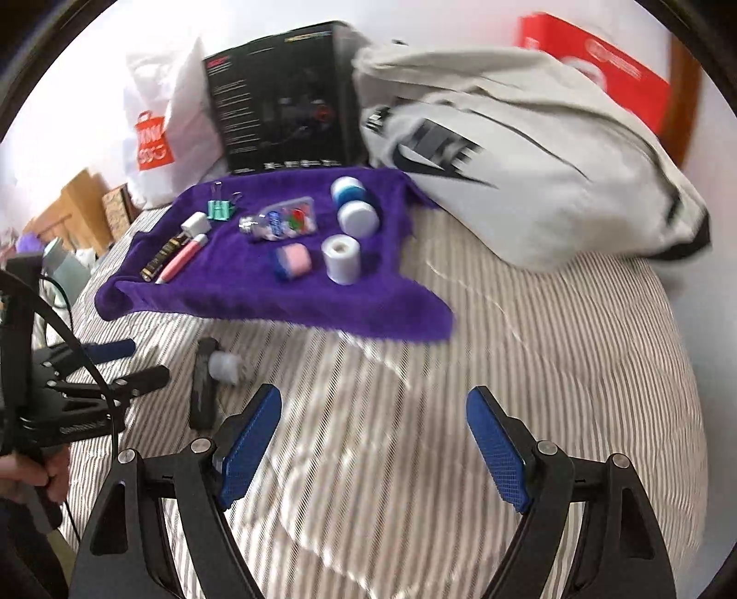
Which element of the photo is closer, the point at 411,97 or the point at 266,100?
the point at 411,97

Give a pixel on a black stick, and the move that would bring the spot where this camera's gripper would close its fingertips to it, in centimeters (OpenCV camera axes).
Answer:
(202, 386), offset (-13.4, 2.0, 5.5)

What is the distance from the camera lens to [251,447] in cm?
8.0

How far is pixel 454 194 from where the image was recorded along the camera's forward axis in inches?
10.14

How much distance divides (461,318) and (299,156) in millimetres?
338

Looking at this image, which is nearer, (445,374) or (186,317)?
(445,374)

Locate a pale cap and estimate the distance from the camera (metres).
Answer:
[224, 366], 0.187 metres

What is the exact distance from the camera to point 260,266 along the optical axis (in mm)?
268

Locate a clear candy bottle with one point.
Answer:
(281, 224)

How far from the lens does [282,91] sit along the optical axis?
0.29 metres

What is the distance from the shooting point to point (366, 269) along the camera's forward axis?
0.832 ft

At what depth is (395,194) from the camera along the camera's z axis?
0.28m

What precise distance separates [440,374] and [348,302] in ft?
0.27

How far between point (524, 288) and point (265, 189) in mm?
338

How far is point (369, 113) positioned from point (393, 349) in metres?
0.32

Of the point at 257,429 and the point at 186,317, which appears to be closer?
the point at 257,429

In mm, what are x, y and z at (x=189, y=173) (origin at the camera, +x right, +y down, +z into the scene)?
(-306, -233, 353)

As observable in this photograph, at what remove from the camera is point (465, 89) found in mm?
219

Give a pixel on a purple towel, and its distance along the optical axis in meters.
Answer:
[231,290], 0.206 meters

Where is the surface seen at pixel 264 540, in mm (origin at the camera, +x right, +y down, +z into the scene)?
(-70, 144, 128)

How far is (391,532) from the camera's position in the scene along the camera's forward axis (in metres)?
0.13
